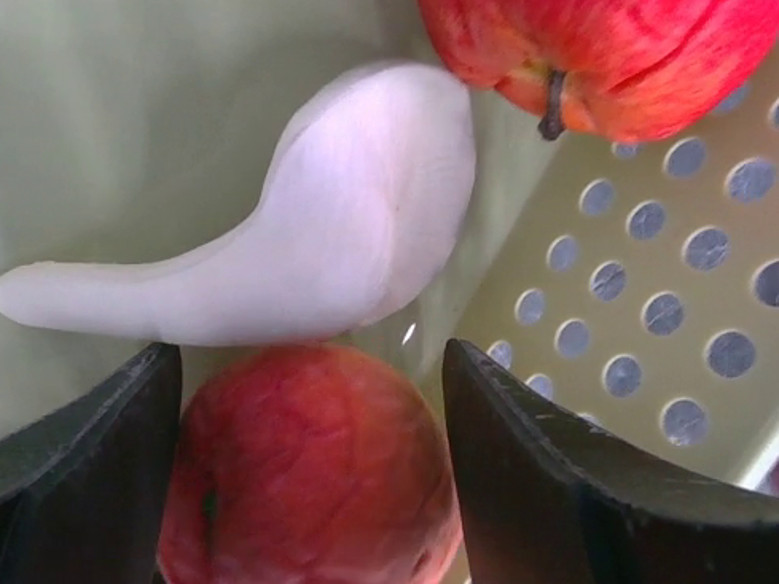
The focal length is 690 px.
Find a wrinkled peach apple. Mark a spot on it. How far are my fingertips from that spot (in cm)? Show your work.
Where the fingertips would meet: pixel (312, 354), depth: about 14.9 cm
Wrinkled peach apple: pixel (313, 519), depth: about 11.5 cm
Forward = object depth - fingertip depth = 11.5 - 14.9 = -3.4 cm
Right of the fingertips: about 0.1 cm
Down from the fingertips: about 2.4 cm
Total distance = sqrt(forward^2 + right^2 + down^2) = sqrt((-3.4)^2 + 0.1^2 + 2.4^2) = 4.2 cm
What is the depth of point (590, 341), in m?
0.15
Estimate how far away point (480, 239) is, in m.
0.18
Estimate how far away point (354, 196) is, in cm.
12.6
